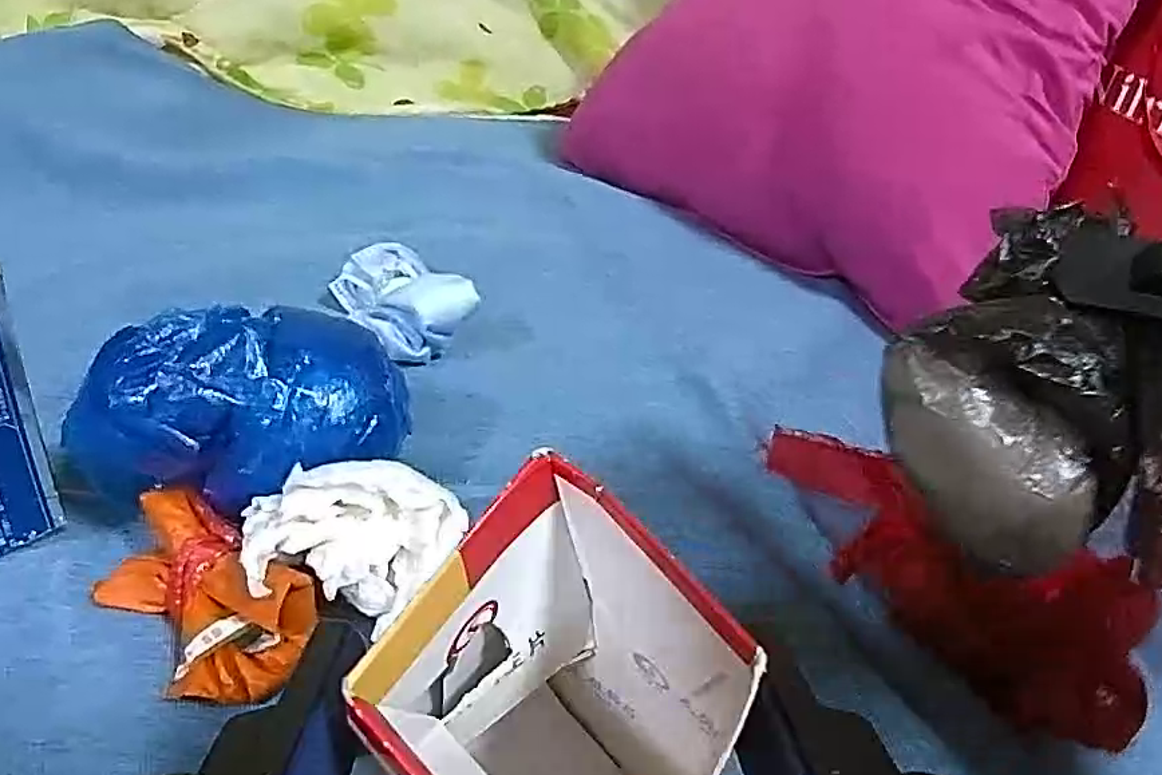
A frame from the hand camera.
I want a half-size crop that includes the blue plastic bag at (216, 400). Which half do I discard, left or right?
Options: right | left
right
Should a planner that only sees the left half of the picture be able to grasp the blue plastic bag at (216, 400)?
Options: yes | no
yes
